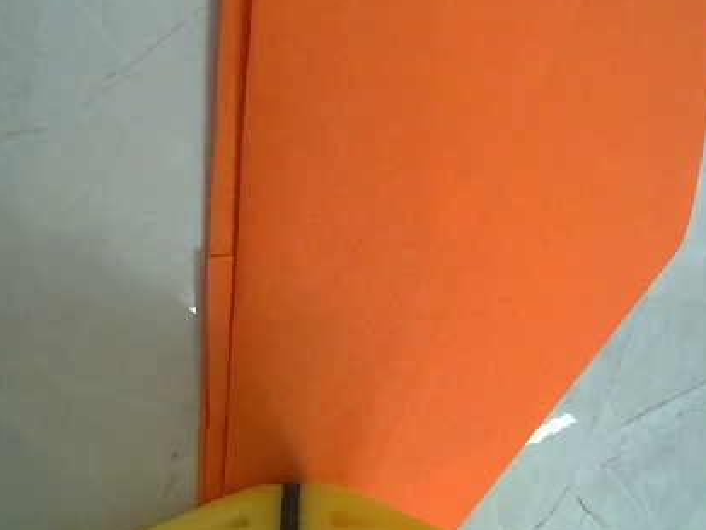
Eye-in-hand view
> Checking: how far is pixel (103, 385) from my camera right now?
~2.9 inches
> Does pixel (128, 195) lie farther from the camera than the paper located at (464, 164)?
no
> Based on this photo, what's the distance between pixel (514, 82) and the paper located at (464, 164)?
~0.5 inches
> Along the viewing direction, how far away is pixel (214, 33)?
~2.8 inches
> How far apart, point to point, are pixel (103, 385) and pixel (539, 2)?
~3.0 inches
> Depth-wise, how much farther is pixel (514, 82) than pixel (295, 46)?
~0.9 inches
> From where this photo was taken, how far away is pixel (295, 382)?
~3.4 inches
